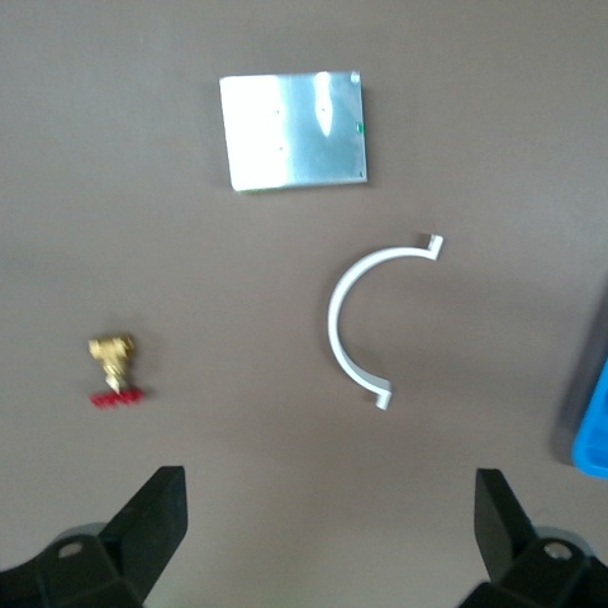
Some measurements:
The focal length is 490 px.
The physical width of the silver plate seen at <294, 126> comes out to 12.9 centimeters.
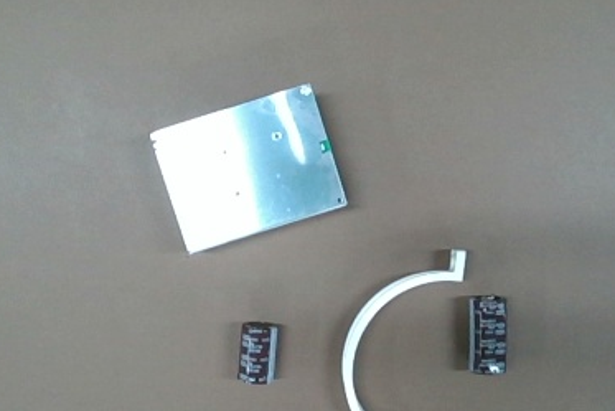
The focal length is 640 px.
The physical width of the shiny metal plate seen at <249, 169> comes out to 13.0 centimeters.
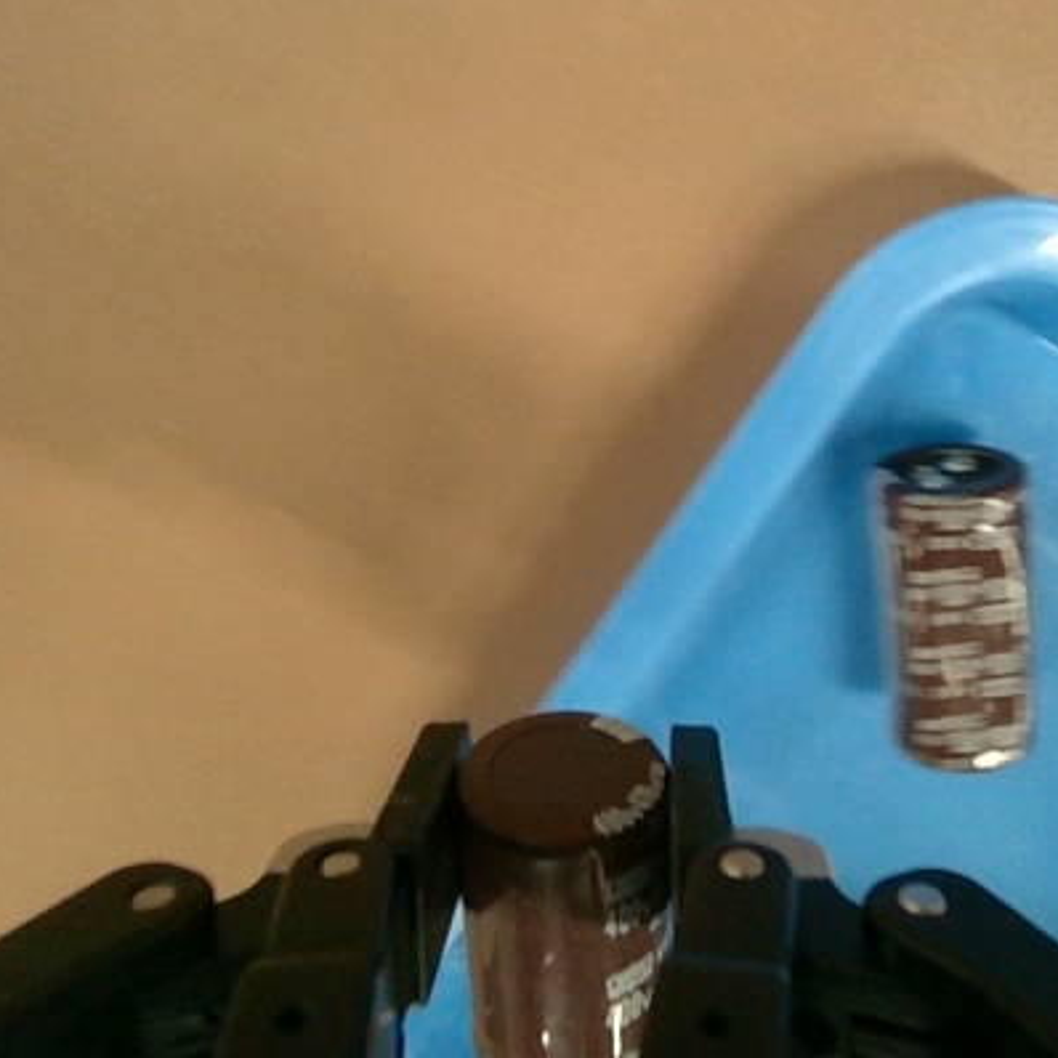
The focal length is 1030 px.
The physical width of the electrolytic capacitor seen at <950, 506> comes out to 2.5 centimeters.
